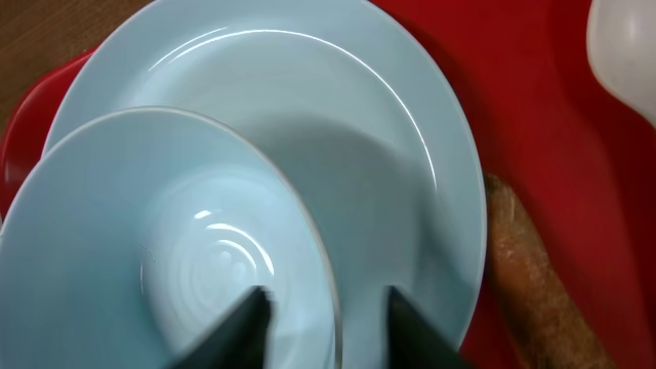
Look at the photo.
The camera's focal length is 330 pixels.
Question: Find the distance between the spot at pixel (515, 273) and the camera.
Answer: Around 9.9 centimetres.

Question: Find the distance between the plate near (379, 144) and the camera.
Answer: Around 12.3 centimetres.

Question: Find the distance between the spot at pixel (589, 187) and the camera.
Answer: Around 10.9 centimetres.

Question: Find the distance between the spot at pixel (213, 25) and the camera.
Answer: Around 14.1 centimetres.

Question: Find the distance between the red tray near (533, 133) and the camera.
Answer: Around 11.5 centimetres.

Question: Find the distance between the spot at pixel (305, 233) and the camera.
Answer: Around 12.2 centimetres.

